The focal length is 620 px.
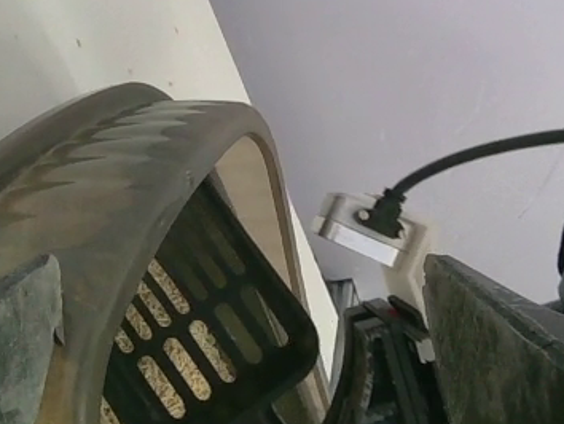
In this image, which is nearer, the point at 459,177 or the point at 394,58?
the point at 394,58

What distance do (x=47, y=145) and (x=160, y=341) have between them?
0.406ft

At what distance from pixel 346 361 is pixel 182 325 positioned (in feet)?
0.26

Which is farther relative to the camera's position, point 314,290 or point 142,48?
point 314,290

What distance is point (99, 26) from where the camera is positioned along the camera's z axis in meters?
0.38

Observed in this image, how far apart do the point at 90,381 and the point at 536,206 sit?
70.4 centimetres

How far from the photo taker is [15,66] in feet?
0.98

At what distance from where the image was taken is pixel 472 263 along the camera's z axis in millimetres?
817

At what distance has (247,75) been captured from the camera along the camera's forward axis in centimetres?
70.8

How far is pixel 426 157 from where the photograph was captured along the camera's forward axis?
738 millimetres

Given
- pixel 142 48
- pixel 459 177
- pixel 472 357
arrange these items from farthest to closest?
pixel 459 177 > pixel 142 48 > pixel 472 357

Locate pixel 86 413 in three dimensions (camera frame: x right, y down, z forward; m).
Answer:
(-0.044, 0.045, 0.138)

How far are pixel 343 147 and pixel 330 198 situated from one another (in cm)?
47.0

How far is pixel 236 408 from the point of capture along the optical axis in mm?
281

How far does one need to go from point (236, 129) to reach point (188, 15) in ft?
1.00

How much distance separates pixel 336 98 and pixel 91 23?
38.2 cm

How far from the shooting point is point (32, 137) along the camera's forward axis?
19.8 centimetres

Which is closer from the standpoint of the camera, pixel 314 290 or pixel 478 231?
pixel 314 290

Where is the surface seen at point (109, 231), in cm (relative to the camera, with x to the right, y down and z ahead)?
(-4.6, 0.5, 16.4)

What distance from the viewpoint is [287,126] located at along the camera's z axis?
2.431 ft

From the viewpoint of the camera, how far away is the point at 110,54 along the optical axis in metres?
0.39

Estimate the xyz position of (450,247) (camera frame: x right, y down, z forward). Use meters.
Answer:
(0.215, 0.045, 0.809)

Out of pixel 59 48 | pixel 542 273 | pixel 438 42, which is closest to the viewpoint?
pixel 59 48
